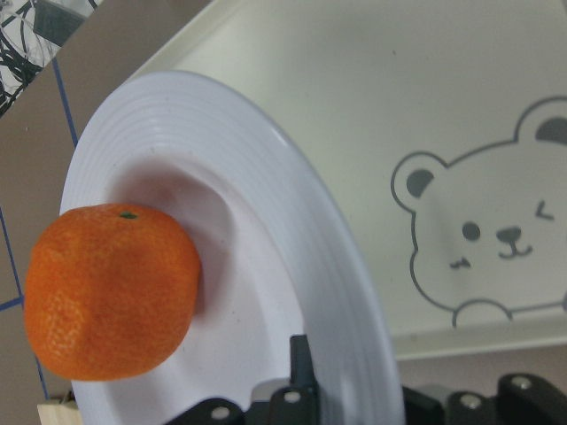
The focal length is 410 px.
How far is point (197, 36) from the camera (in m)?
0.324
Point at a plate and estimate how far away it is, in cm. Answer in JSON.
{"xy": [174, 143], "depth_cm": 14.1}
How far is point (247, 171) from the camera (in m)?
0.122
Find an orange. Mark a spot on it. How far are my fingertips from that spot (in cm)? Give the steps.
Where the fingertips would meet: pixel (315, 360), depth ≈ 16.0 cm
Orange: pixel (115, 269), depth ≈ 15.9 cm
Forward = object depth - fingertip depth = 15.9 - 16.0 = -0.1 cm
Right of the fingertips ≈ -7.7 cm
Down from the fingertips ≈ -3.6 cm
Straight-line distance = sqrt(forward^2 + right^2 + down^2) = sqrt((-0.1)^2 + (-7.7)^2 + (-3.6)^2) = 8.5 cm
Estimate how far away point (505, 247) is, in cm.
20.8
